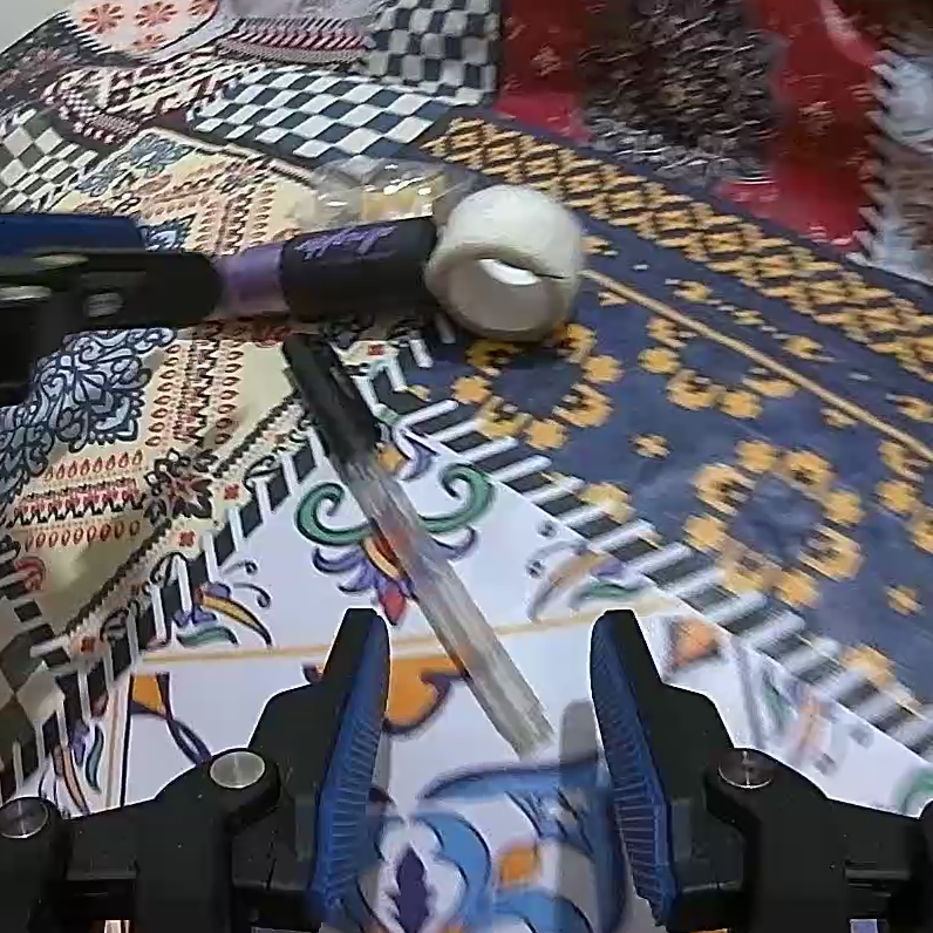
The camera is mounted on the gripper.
Question: How broad is the white bandage roll? Answer in cm. Return JSON.
Answer: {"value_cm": 3.6}

